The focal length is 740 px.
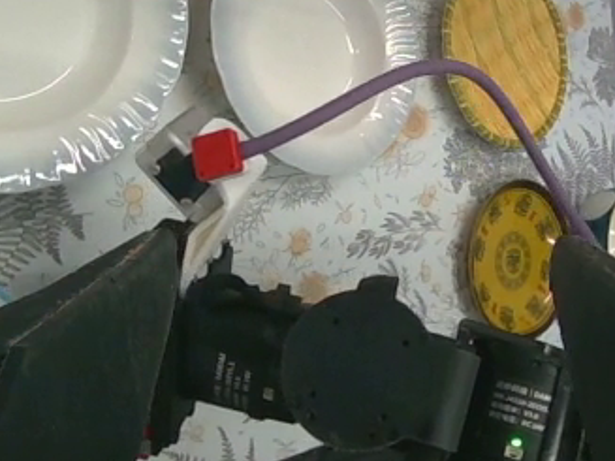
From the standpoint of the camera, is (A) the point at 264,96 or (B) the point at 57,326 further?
(A) the point at 264,96

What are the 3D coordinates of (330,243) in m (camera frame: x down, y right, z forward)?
(0.009, 0.018, 0.566)

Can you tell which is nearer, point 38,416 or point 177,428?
point 38,416

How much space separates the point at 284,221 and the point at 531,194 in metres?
0.28

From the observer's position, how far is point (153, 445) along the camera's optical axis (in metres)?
0.36

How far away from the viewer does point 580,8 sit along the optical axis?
760 millimetres

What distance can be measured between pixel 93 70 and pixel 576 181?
20.72 inches

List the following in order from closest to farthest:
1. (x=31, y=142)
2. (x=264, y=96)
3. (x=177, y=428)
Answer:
(x=177, y=428) → (x=31, y=142) → (x=264, y=96)

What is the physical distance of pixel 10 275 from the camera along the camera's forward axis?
43.3cm

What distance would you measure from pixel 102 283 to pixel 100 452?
2.5 cm

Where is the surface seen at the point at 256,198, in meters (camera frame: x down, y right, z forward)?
(-0.023, -0.035, 0.526)

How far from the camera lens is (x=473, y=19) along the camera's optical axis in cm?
64.0

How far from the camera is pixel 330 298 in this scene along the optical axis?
0.28 metres

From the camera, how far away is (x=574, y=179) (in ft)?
2.49

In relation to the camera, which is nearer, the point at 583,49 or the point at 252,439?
the point at 252,439

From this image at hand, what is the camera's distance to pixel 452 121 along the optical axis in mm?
644

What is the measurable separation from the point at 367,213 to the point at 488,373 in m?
0.27

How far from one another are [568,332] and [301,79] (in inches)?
16.62

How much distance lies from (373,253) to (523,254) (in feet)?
0.62

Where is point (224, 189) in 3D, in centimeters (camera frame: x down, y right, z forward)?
(-1.8, -3.4, 31.2)

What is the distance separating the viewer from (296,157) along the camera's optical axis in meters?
0.50

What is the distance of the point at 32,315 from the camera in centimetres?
10.2

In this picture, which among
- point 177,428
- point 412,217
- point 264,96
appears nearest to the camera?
point 177,428
